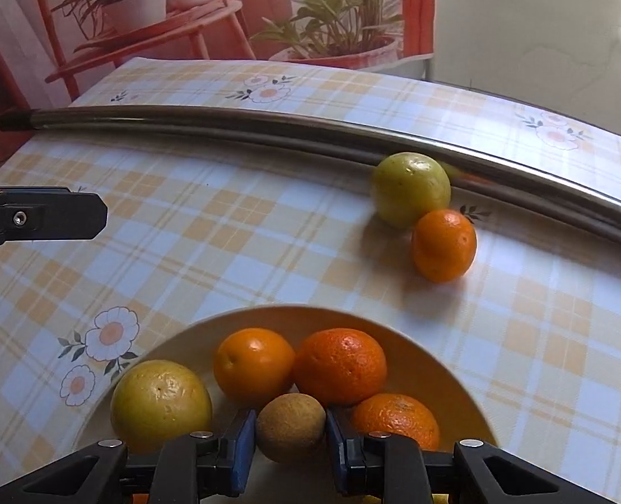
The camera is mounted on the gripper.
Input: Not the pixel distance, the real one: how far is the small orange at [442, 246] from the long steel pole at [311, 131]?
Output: The estimated distance from the long steel pole at [311, 131] to the small orange at [442, 246] is 13.7cm.
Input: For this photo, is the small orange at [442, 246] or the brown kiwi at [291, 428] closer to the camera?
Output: In the comparison between the small orange at [442, 246] and the brown kiwi at [291, 428], the closer to the camera is the brown kiwi.
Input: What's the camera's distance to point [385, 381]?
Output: Relative to the camera, point [385, 381] sits at a depth of 16.5cm.
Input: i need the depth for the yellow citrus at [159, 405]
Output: The yellow citrus at [159, 405] sits 15.0cm from the camera.
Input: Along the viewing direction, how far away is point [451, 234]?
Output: Measured from the camera, point [451, 234] is 20.1cm away.
